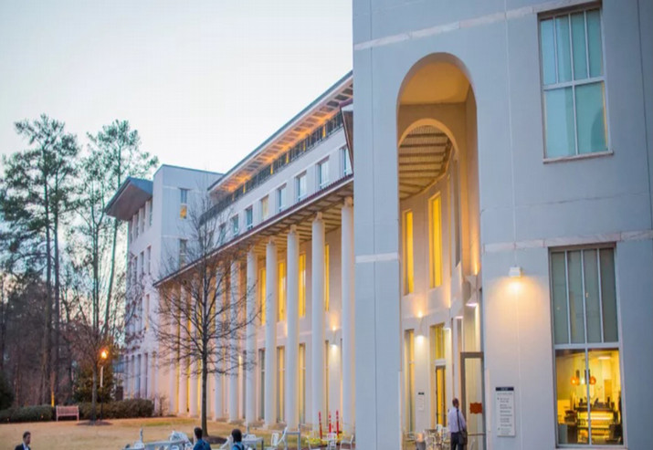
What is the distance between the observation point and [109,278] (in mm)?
57281

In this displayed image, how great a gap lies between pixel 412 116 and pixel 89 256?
129 ft

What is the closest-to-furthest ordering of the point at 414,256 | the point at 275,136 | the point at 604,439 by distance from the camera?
the point at 604,439 < the point at 414,256 < the point at 275,136

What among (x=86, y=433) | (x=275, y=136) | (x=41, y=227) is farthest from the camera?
(x=41, y=227)

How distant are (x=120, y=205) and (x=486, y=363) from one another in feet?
173

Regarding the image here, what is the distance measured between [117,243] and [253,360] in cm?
2624

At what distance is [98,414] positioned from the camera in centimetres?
4794

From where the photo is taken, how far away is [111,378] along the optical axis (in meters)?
50.9

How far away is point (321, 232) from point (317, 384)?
5.95m

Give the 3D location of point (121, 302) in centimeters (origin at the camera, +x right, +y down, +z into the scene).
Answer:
(-1436, 545, 5466)

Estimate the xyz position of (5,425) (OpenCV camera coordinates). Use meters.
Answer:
(-17.48, 10.96, 42.47)

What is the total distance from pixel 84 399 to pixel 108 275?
995cm

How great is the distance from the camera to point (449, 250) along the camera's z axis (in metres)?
23.0

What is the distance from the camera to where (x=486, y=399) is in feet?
43.9

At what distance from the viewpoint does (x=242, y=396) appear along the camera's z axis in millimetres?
43531

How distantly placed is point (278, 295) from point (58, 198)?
22791mm

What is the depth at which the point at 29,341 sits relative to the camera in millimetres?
61469

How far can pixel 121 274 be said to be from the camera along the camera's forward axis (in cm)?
5550

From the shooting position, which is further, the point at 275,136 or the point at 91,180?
the point at 91,180

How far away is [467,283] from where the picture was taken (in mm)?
18953

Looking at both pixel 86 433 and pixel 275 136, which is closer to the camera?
pixel 86 433

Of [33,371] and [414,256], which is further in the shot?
[33,371]

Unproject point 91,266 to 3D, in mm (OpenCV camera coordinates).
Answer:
(-16227, 2841, 53844)
